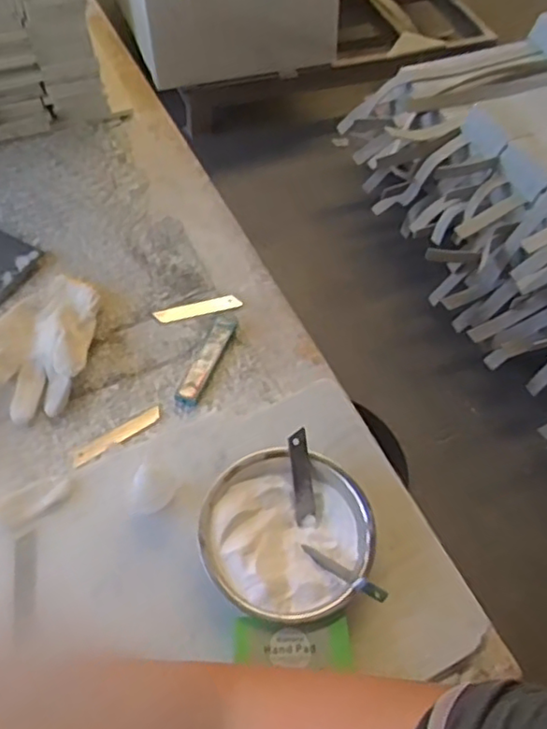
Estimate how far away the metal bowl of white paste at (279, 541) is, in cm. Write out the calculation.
Opposite edges: (197, 534), (376, 534)
True span ≈ 16.1 cm
Span in pixels = 376 − 197 = 179 px
Focal length ≈ 620 px
Distance = focal length × true span ÷ span in pixels = 620 × 16.1 ÷ 179 = 55.8 cm
